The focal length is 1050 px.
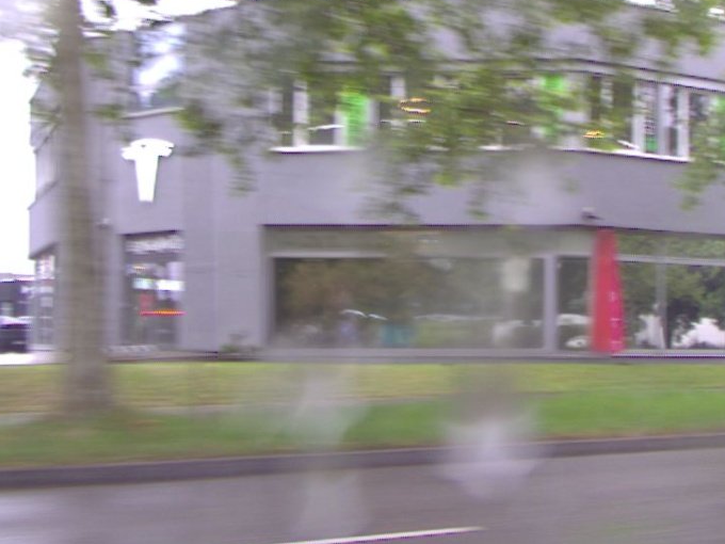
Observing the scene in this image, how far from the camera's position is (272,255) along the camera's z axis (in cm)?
2569

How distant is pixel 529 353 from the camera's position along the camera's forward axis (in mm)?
24786

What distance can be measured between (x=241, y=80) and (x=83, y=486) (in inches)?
319

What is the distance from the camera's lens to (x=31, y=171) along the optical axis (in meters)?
36.8

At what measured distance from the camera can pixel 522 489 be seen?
8.96 meters

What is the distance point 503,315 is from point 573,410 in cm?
1212

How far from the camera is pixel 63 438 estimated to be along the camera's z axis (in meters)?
10.0

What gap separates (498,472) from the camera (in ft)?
32.8

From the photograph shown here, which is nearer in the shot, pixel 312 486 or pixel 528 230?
pixel 312 486

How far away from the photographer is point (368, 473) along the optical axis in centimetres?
1016

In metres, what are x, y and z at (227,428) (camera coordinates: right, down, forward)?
(-1.38, 1.56, 10.83)

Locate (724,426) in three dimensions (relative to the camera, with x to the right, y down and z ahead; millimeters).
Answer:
(4544, 1854, 12858)

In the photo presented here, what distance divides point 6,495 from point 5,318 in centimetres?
3470

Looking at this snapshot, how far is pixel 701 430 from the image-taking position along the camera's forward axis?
12.6 metres

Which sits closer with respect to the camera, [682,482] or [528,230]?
[682,482]

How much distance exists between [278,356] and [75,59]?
11304 millimetres

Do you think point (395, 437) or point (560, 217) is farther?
point (560, 217)

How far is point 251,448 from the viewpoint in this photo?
1017 cm

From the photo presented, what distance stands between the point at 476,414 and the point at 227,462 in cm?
350

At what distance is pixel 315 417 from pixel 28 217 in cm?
2596

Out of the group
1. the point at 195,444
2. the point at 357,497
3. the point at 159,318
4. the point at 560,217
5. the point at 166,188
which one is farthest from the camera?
the point at 159,318

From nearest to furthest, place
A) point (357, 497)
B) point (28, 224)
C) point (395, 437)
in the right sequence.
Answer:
point (357, 497) → point (395, 437) → point (28, 224)

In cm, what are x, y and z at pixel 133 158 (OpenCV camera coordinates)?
(-596, -282, 2804)
